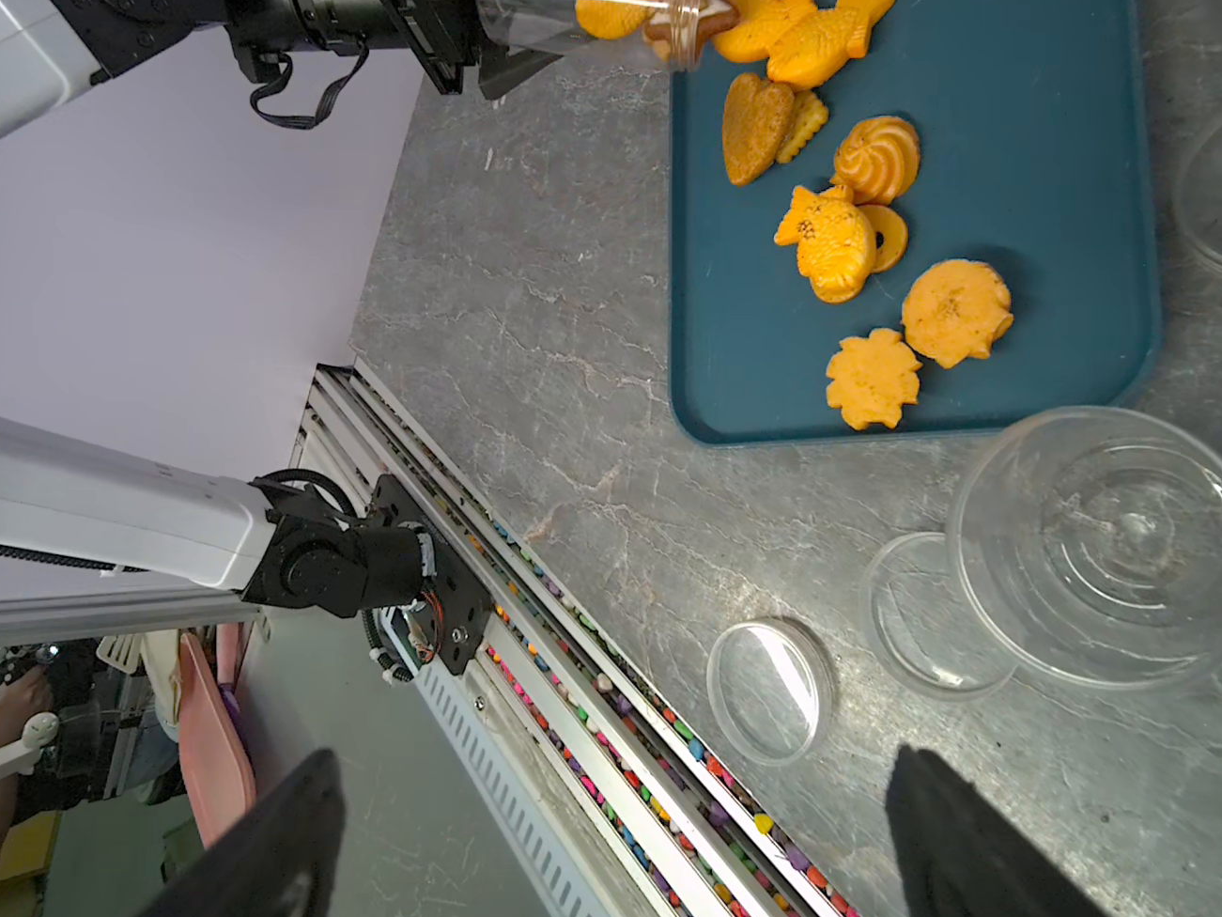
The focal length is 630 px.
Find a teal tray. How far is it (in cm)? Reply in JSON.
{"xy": [1026, 128], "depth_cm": 26.8}
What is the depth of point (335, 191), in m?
0.652
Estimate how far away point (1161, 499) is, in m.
0.231
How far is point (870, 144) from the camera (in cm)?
30.1
